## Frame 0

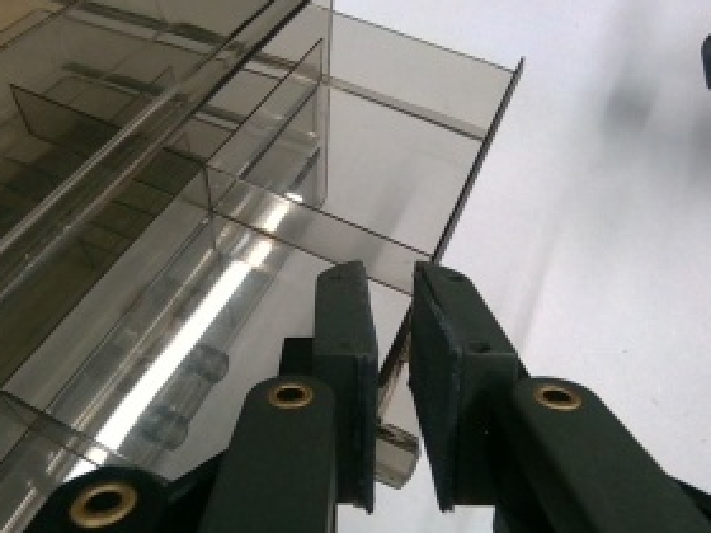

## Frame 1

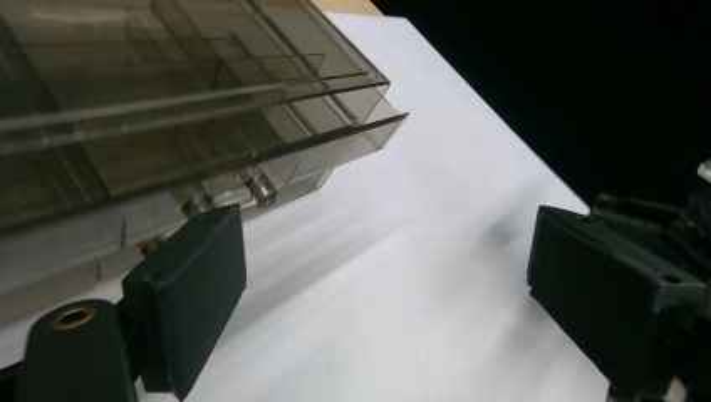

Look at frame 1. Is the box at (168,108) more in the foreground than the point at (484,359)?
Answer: yes
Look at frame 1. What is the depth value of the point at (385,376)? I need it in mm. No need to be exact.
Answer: Its depth is about 225 millimeters.
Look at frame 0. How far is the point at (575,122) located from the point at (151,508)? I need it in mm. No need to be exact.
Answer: Estimated: 322 millimeters.
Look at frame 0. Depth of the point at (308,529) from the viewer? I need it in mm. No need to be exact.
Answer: Approximately 51 millimeters.
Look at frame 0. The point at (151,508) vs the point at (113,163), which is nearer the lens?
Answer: The point at (151,508) is nearer.
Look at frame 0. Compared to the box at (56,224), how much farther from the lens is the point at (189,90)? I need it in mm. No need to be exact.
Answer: by 35 millimeters
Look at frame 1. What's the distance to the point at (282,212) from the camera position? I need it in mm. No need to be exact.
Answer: That's 258 millimeters.
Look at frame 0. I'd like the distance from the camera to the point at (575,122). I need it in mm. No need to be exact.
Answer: About 321 millimeters.
